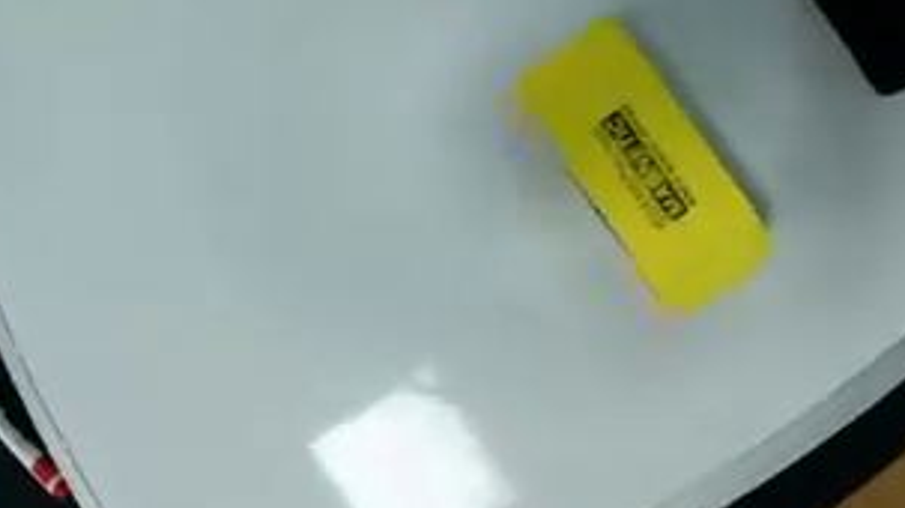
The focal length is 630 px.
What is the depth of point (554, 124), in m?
0.231
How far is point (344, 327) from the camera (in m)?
0.276
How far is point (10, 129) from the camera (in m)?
0.307
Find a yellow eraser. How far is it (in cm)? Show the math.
Position in the image: (634, 150)
Endpoints: (561, 47), (728, 285)
Size in the image = sqrt((728 - 561)^2 + (285 - 47)^2) = 291 px
Actual size ≈ 10.9 cm
Depth = focal length * actual size / size in the image = 630 * 10.9 / 291 = 23.6 cm
